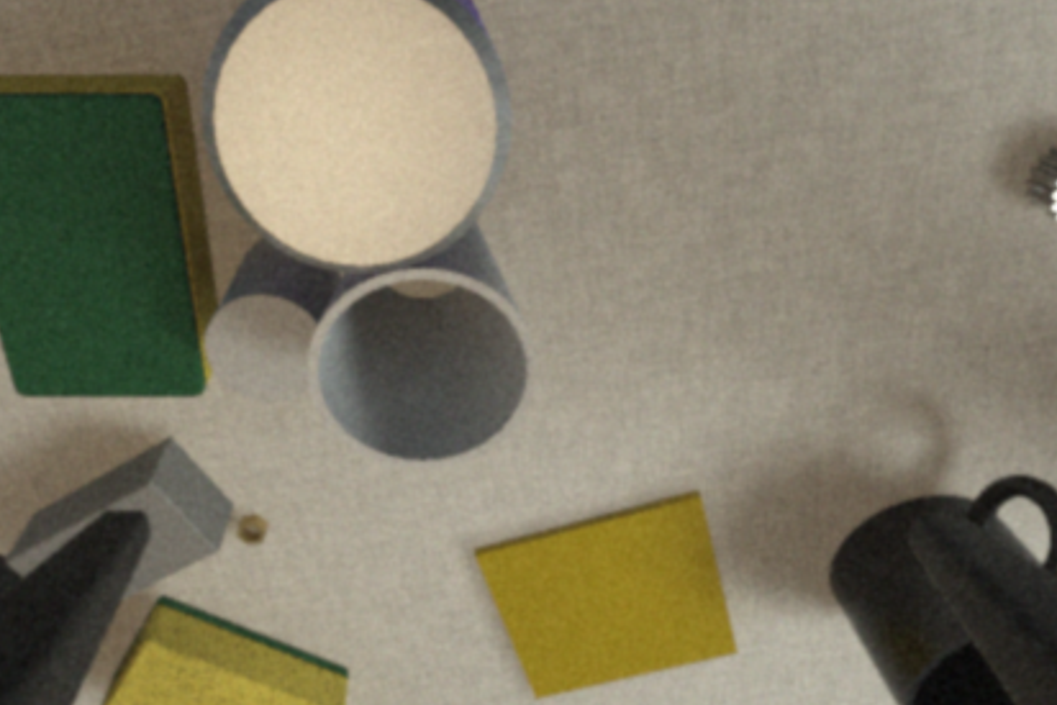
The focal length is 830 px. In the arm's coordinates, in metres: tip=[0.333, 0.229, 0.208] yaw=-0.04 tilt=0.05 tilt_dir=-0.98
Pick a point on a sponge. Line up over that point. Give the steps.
Sponge: at (85, 229)
Where the gripper would land: (462, 129)
Offset right in the image ≈ -0.128 m
Offset up in the image ≈ -0.021 m
Image right, in the arm's axes = (cos(yaw), sin(yaw)) = (cos(-0.04), sin(-0.04)) = (0.999, -0.040)
Image up, in the arm's axes = (-sin(yaw), cos(yaw)) = (0.040, 0.999)
Move = offset right × image right + offset up × image up = -0.128 × (0.999, -0.040) + (-0.021) × (0.040, 0.999) = (-0.129, -0.016) m
New position = tip + move = (0.333, 0.229) + (-0.129, -0.016) = (0.204, 0.213) m
Length of the move = √((-0.129)² + (-0.016)²) = 0.130 m
Lined up to begin with (within 0.02 m)? 0.130 ≥ 0.02, so no
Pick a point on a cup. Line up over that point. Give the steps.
Cup: at (424, 360)
Where the gripper would land: (462, 129)
Offset right in the image ≈ -0.014 m
Offset up in the image ≈ -0.069 m
Image right, in the arm's axes = (cos(yaw), sin(yaw)) = (cos(-0.04), sin(-0.04)) = (0.999, -0.040)
Image up, in the arm's axes = (-sin(yaw), cos(yaw)) = (0.040, 0.999)
Move = offset right × image right + offset up × image up = -0.014 × (0.999, -0.040) + (-0.069) × (0.040, 0.999) = (-0.017, -0.068) m
New position = tip + move = (0.333, 0.229) + (-0.017, -0.068) = (0.316, 0.161) m
Length of the move = √((-0.017)² + (-0.068)²) = 0.070 m
Lined up to begin with (within 0.02 m)? 0.070 ≥ 0.02, so no
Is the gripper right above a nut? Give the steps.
Nut: at (252, 524)
Where the gripper would land: (462, 129)
Offset right in the image ≈ -0.097 m
Offset up in the image ≈ -0.177 m
Image right, in the arm's axes = (cos(yaw), sin(yaw)) = (cos(-0.04), sin(-0.04)) = (0.999, -0.040)
Image up, in the arm's axes = (-sin(yaw), cos(yaw)) = (0.040, 0.999)
Move = offset right × image right + offset up × image up = -0.097 × (0.999, -0.040) + (-0.177) × (0.040, 0.999) = (-0.104, -0.173) m
New position = tip + move = (0.333, 0.229) + (-0.104, -0.173) = (0.229, 0.056) m
Length of the move = √((-0.104)² + (-0.173)²) = 0.202 m
Lined up (within 0.02 m)? 0.202 ≥ 0.02, so no
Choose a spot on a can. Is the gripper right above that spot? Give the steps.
Can: at (357, 108)
Where the gripper would land: (462, 129)
Offset right in the image ≈ -0.028 m
Offset up in the image ≈ 0.032 m
Image right, in the arm's axes = (cos(yaw), sin(yaw)) = (cos(-0.04), sin(-0.04)) = (0.999, -0.040)
Image up, in the arm's axes = (-sin(yaw), cos(yaw)) = (0.040, 0.999)
Move = offset right × image right + offset up × image up = -0.028 × (0.999, -0.040) + 0.032 × (0.040, 0.999) = (-0.027, 0.033) m
New position = tip + move = (0.333, 0.229) + (-0.027, 0.033) = (0.306, 0.262) m
Length of the move = √((-0.027)² + 0.033²) = 0.043 m
Lined up (within 0.02 m)? 0.043 ≥ 0.02, so no
